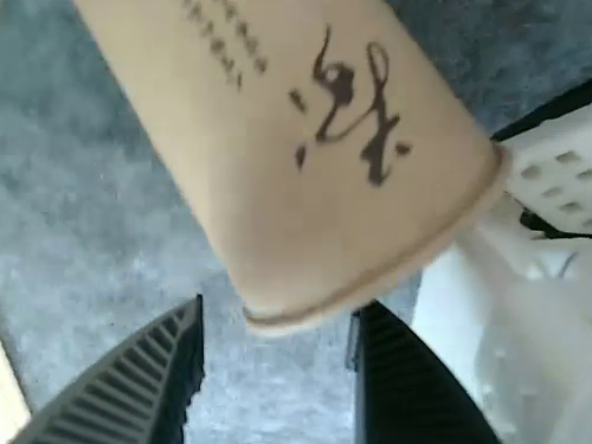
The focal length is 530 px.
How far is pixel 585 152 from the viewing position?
17.4 centimetres

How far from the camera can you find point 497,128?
18.0cm

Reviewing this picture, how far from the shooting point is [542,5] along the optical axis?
165 millimetres

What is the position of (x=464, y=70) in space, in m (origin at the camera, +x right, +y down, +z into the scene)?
(0.052, -0.047, 0.172)

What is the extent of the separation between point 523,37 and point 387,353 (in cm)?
11.4

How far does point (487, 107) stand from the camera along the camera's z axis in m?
0.177

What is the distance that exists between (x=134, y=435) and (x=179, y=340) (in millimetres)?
29

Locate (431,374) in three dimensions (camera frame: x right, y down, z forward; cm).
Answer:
(2.5, 2.9, 10.3)

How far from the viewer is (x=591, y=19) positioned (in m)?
0.168

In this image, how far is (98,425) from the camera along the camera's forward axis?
3.40 inches

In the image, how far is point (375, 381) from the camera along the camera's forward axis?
0.098 m

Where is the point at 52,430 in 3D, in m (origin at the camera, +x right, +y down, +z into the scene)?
(-0.039, 0.034, 0.084)

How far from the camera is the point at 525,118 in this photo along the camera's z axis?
7.03 inches

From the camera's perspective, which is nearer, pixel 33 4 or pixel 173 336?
pixel 173 336

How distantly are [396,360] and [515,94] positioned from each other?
10.9 centimetres

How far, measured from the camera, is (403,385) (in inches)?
3.87

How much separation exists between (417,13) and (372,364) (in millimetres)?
110

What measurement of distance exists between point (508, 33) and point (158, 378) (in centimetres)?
14.2
